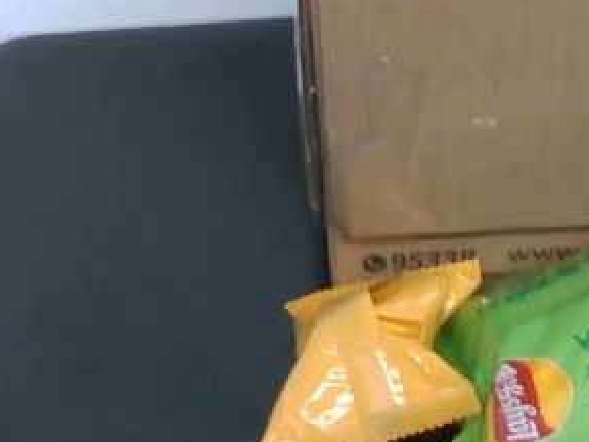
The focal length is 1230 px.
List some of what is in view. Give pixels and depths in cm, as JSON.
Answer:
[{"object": "black table", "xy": [93, 412], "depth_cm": 41.7}]

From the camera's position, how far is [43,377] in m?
0.432

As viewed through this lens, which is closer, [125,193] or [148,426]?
[148,426]

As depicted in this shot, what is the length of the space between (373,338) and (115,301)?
0.378 ft

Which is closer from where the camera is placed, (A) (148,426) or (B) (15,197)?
(A) (148,426)

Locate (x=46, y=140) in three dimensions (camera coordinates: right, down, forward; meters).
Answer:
(-0.112, -0.036, 0.552)

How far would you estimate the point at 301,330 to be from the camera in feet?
1.393

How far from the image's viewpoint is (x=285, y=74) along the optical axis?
1.901 ft

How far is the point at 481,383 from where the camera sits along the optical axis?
37.9cm

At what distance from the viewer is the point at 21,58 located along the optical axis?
0.612 m

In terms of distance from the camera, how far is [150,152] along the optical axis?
1.766ft

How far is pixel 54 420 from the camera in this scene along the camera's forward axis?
0.416 metres

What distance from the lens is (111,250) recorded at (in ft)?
1.596

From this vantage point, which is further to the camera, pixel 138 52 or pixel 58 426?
pixel 138 52

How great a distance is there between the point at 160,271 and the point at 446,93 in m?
0.146

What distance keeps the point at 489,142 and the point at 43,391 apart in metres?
0.174

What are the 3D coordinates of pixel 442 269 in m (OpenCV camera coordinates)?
(0.051, 0.017, 0.428)

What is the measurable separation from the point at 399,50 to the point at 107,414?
157mm
